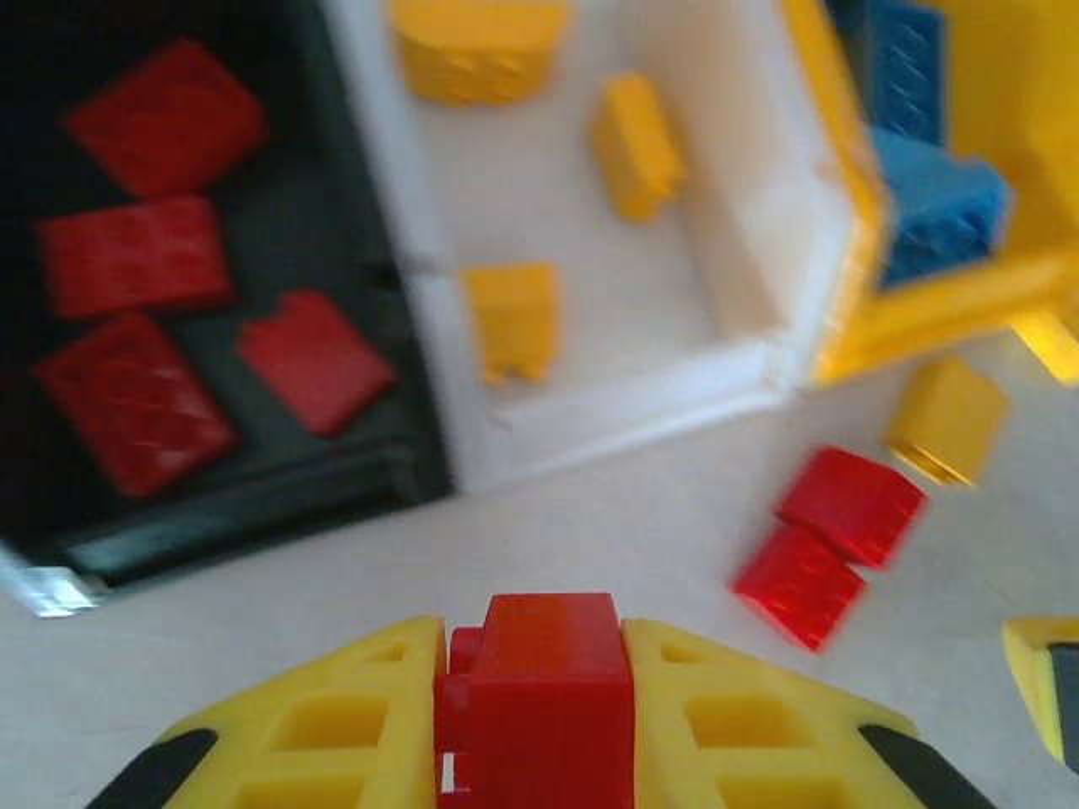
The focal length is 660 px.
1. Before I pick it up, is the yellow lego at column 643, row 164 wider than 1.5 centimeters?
yep
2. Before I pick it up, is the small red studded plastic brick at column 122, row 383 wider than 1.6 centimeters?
yep
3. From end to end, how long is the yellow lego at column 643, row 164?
4.7 centimeters
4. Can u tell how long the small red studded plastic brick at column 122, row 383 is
5.3 centimeters
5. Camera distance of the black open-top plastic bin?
23.3 centimeters
